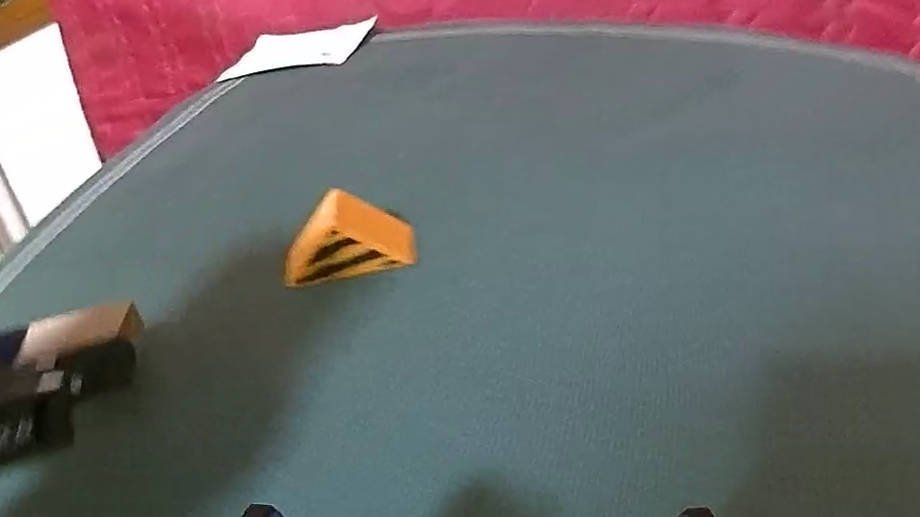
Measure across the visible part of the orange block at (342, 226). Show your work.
Physical size ≈ 3.8 cm
Edge pixels: (336, 189), (352, 275)
Apparent size = sqrt((352 - 336)^2 + (275 - 189)^2) = 87 px
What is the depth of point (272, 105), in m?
0.445
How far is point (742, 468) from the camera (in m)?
0.166
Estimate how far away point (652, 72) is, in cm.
39.2
